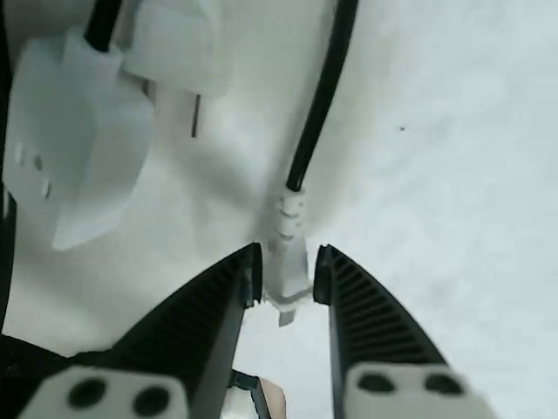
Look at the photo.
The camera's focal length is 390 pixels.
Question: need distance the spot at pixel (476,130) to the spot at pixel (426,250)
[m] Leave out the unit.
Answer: 0.04

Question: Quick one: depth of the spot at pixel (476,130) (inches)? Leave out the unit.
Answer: 4

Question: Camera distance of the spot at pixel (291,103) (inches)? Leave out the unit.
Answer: 4

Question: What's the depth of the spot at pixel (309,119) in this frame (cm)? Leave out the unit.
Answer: 10

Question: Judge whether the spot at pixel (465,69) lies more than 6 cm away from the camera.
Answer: yes

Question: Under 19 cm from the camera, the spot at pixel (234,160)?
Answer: yes

